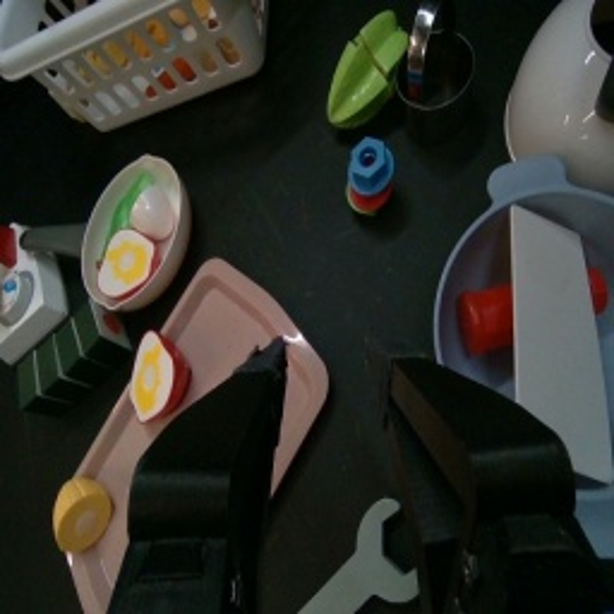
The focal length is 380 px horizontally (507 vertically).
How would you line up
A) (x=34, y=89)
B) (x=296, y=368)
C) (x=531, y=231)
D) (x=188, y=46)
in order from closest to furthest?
(x=531, y=231) → (x=296, y=368) → (x=188, y=46) → (x=34, y=89)

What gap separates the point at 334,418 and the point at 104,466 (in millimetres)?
210

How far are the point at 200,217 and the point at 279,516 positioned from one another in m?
0.219

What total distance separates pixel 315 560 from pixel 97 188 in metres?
0.386

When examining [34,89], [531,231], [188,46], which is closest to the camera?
[531,231]

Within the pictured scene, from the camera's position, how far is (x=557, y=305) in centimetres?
19.8

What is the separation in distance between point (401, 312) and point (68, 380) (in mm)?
289

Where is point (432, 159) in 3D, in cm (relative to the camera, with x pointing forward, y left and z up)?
(29.3, -9.7, 8.5)

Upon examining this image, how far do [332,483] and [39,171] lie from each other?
0.491 metres

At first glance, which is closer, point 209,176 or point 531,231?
point 531,231

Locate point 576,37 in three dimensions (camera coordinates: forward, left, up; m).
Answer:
(0.208, -0.150, 0.112)

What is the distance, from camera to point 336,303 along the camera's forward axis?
28.7 centimetres

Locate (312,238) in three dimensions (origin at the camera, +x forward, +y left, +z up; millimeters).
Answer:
(311, -3, 41)

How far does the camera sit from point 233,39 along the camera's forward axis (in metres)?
0.345

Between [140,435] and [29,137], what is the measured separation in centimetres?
41.0

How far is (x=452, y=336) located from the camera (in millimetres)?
229

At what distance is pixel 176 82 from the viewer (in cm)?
38.5

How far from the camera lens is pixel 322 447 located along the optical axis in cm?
26.1

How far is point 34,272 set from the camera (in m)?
0.385

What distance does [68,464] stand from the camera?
0.341 metres

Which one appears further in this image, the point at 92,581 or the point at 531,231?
the point at 92,581

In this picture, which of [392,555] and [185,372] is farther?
[185,372]

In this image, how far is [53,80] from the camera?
39.5 cm
